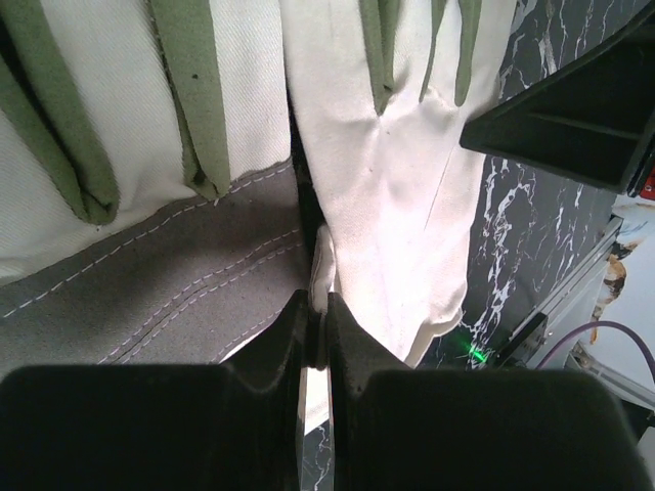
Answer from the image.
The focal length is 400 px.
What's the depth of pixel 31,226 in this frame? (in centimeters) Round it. ~10cm.
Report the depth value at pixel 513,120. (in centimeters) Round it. ~20cm.
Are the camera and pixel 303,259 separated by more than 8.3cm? Yes.
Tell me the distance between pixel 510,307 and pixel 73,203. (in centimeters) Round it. ~40cm.
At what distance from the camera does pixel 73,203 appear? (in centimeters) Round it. ~10cm.
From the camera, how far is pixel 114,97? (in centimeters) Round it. ~10cm.
